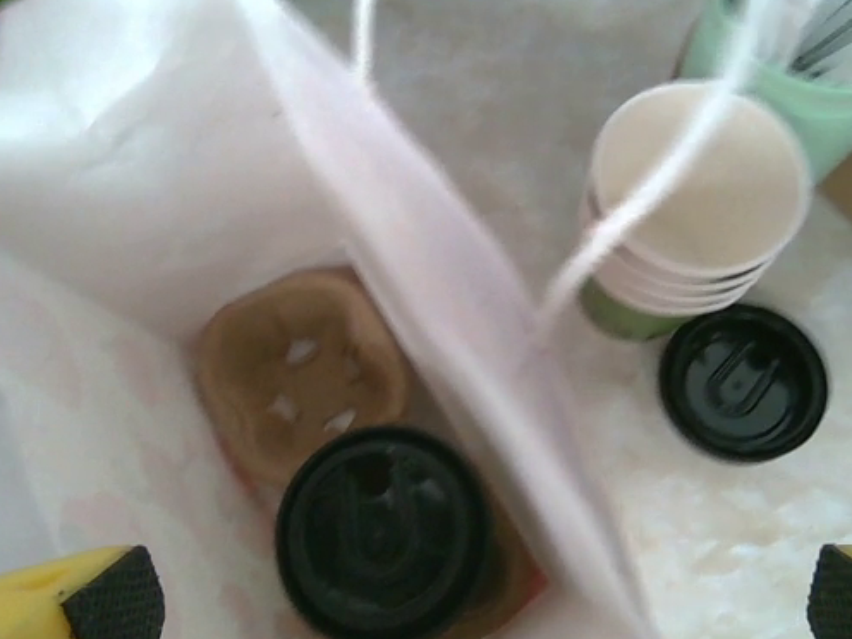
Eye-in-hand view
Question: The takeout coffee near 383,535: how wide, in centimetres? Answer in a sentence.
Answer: A grasp on the takeout coffee near 383,535 requires a jaw opening of about 8.5 centimetres.

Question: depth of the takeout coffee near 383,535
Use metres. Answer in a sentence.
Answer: The distance from the camera to the takeout coffee near 383,535 is 0.260 metres.

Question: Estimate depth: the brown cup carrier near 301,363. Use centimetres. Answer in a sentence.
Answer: The brown cup carrier near 301,363 is at a depth of 40.1 centimetres.

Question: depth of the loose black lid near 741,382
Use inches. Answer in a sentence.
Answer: From where the picture was taken, the loose black lid near 741,382 is about 15.2 inches away.

